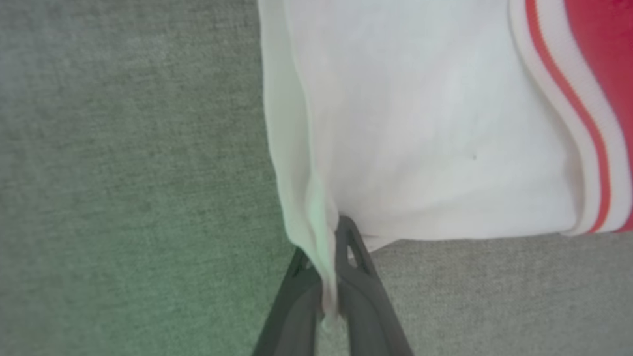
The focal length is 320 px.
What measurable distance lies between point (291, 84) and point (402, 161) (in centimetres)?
3.6

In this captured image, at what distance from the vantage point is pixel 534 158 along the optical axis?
9.1cm

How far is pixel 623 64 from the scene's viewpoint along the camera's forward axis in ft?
0.278

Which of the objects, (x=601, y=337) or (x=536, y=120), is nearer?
(x=536, y=120)

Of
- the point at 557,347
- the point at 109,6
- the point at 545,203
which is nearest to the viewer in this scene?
the point at 109,6

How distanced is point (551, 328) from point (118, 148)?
166 millimetres

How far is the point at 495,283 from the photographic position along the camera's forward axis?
0.360 ft

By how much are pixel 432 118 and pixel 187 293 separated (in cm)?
8.6

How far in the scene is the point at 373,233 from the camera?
0.094 m

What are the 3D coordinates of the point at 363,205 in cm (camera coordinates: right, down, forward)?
(1.3, 0.8, 9.0)

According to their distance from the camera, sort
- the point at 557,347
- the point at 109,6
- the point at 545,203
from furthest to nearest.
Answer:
the point at 557,347 → the point at 545,203 → the point at 109,6

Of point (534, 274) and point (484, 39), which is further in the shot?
point (534, 274)

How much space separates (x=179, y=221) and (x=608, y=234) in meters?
0.148

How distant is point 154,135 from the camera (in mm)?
81

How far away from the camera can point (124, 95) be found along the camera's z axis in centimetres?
7.8

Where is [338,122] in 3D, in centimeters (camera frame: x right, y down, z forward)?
(0.6, -1.5, 8.3)

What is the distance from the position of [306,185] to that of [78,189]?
0.191ft

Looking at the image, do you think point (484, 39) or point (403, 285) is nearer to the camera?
point (484, 39)

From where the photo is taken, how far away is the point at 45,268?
8.7 cm

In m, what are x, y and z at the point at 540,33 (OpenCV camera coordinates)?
(0.062, -0.040, 0.081)

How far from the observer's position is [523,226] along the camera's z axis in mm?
99

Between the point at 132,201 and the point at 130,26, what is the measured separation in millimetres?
43

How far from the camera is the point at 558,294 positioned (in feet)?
0.379
